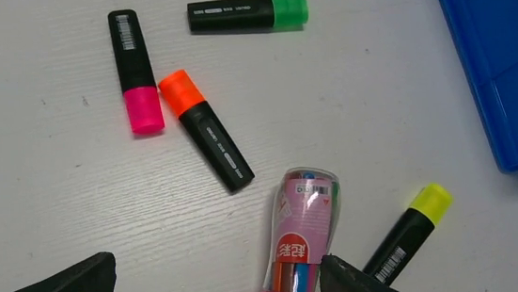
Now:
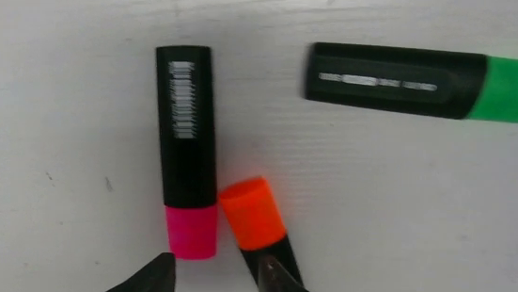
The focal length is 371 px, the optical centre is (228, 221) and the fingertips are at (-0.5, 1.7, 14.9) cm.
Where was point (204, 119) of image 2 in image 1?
[139, 39]
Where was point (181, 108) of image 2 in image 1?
[125, 35]
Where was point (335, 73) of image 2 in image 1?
[201, 10]
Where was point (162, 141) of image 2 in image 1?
[117, 60]
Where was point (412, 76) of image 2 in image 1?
[237, 5]
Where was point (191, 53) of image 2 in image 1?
[126, 12]
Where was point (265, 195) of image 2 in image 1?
[184, 73]
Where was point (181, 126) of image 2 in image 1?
[126, 43]
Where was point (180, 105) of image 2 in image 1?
[124, 33]
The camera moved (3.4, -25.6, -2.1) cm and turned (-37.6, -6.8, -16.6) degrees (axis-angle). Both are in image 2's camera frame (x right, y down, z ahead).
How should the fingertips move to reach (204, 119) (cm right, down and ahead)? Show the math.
Match in image 1: (139, 39)
Lens distortion: small
Without the rotation = (139, 39) rotated by (37.6, 6.8, 16.6) degrees = (291, -557)
Parallax in y = -557 - 119 = -676 px
Pixels from centre = -557 - 221 = -778 px
Depth = (focal length * move down - pixels from centre * move ahead) / parallax = (371 * (-25.6) - (-778) * (-2.1)) / (-676) = (-9497.6 - 1633.8) / (-676) = -11131.4 / (-676) = 16.5 cm
Right of the camera = (x - centre x) * depth / focal length = (204 - 228) * 16.5 / 371 = -1.1 cm
Down from the camera = (y - centre y) * depth / focal length = (119 - 221) * 16.5 / 371 = -4.5 cm
From the fingertips = (right, down, depth) - fingertips = (-1.1, -4.5, 16.5) - (-0.5, 1.7, 14.9) = (-0.6, -6.2, 1.6) cm
Between the fingers? no
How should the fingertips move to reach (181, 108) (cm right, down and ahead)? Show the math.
Match in image 1: (125, 35)
Lens distortion: small
Without the rotation = (125, 35) rotated by (37.6, 6.8, 16.6) degrees = (266, -582)
Parallax in y = -582 - 108 = -690 px
Pixels from centre = -582 - 221 = -803 px
Depth = (focal length * move down - pixels from centre * move ahead) / parallax = (371 * (-25.6) - (-803) * (-2.1)) / (-690) = (-9497.6 - 1686.3) / (-690) = -11183.9 / (-690) = 16.2 cm
Right of the camera = (x - centre x) * depth / focal length = (181 - 228) * 16.2 / 371 = -2.1 cm
Down from the camera = (y - centre y) * depth / focal length = (108 - 221) * 16.2 / 371 = -4.9 cm
From the fingertips = (right, down, depth) - fingertips = (-2.1, -4.9, 16.2) - (-0.5, 1.7, 14.9) = (-1.6, -6.6, 1.3) cm
Between the fingers? no
